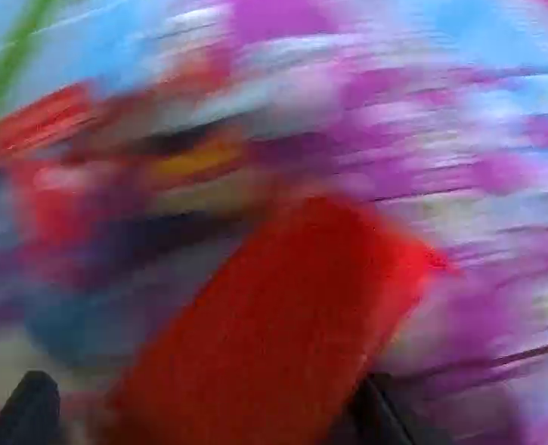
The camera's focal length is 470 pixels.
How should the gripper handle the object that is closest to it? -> It should close its jaws gently around the sides of the red object and avoid crushing it.
Which is farther out, the red packet located at (259, 361) or the point at (131, 165)? -> The point at (131, 165).
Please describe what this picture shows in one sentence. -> The picture is a heavily motion-blurred view of a bright red, roughly rectangular object near the dark tips of a gripper, with a jumble of purple, white, blue, red and yellow shapes behind it.
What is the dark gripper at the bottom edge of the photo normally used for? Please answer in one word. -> Grasping
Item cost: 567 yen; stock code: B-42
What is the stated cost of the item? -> 567 yen
Estimate the real-world distance between the red packet located at (259, 361) and the point at (124, 159). -> 11.9 cm.
